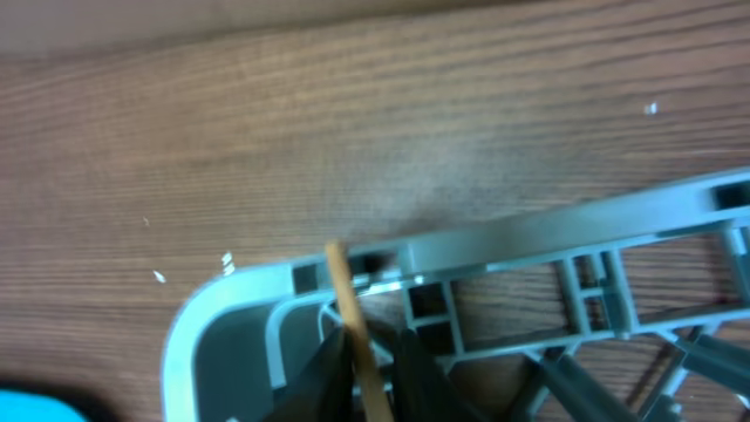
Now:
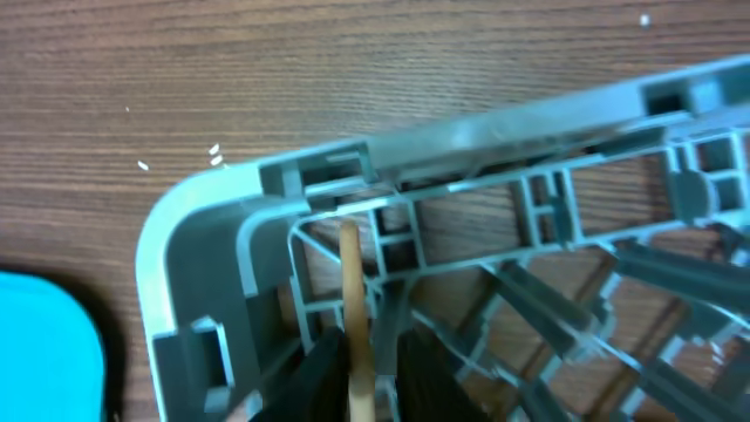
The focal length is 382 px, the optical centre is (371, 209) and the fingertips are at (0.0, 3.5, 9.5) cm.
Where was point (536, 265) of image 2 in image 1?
[587, 353]
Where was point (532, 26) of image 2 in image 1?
[536, 121]
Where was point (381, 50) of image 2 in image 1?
[386, 155]
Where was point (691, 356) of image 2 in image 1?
out of view
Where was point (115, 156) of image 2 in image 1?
[134, 265]
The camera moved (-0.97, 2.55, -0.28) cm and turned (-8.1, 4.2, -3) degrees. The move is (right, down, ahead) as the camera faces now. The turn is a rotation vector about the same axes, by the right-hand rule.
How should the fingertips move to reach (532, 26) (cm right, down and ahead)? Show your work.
In image 1: (536, 121)
Lens distortion: small
Corrected for the turn = (536, 121) rotated by (8.1, -4.2, 3) degrees = (516, 74)
Parallax in y = 74 − 26 = 48 px
Pixels from centre = 74 − 209 = -135 px
Depth = (focal length × move down − pixels from centre × move ahead) ÷ parallax = (382 × 2.55 − (-135) × (-0.28)) ÷ 48 = (974.1 − 37.8) ÷ 48 = 936.3 ÷ 48 = 19.5 cm
Right of the camera ≈ 8.3 cm
Down from the camera ≈ -9.5 cm
Offset = (right, down, depth) − fingertips = (8.3, -9.5, 19.5) − (0.0, 3.5, 9.5) = (8.3, -13.0, 10.0) cm
If I closed now, would that point be between the fingertips? no
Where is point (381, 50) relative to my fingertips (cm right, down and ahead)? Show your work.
In image 1: (386, 155)
Lens distortion: small
Corrected for the turn = (386, 155) rotated by (8.1, -4.2, 3) degrees = (362, 99)
Parallax in y = 99 − 50 = 49 px
Pixels from centre = 99 − 209 = -110 px
Depth = (focal length × move down − pixels from centre × move ahead) ÷ parallax = (382 × 2.55 − (-110) × (-0.28)) ÷ 49 = (974.1 − 30.8) ÷ 49 = 943.3 ÷ 49 = 19.3 cm
Right of the camera = (x − centre x) × depth ÷ focal length = (381 − 371) × 19.3 ÷ 382 = 0.5 cm
Down from the camera = (y − centre y) × depth ÷ focal length = (50 − 209) × 19.3 ÷ 382 = -8.0 cm
Offset = (right, down, depth) − fingertips = (0.5, -8.0, 19.3) − (0.0, 3.5, 9.5) = (0.5, -11.5, 9.8) cm
If I closed now, would that point be between the fingertips? no
